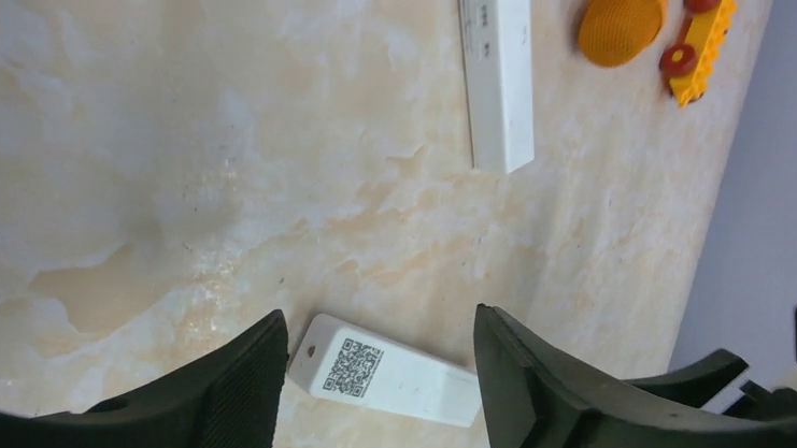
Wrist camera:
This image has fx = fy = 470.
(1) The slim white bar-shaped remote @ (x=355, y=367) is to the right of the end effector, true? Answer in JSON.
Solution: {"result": false}
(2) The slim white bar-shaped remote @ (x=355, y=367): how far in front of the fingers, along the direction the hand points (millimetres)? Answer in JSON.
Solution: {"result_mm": 21}
